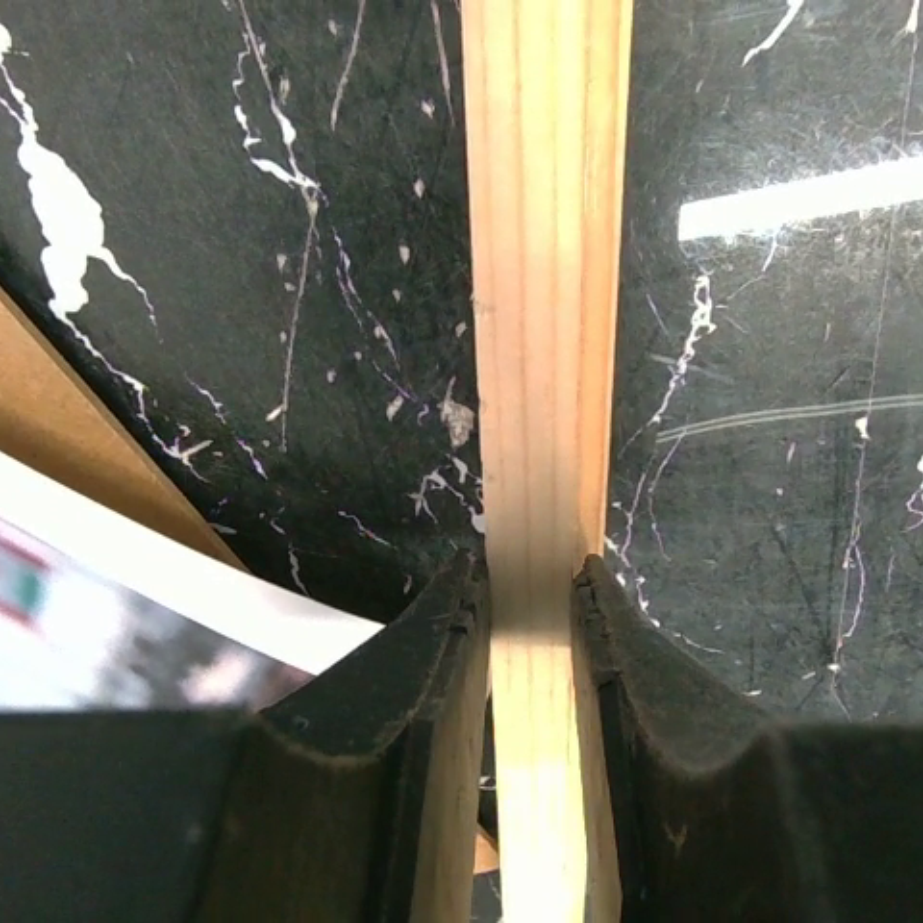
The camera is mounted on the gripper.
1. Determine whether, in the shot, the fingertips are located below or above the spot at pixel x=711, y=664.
above
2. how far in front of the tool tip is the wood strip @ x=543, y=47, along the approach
20 millimeters
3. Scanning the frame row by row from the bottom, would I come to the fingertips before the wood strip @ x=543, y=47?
yes
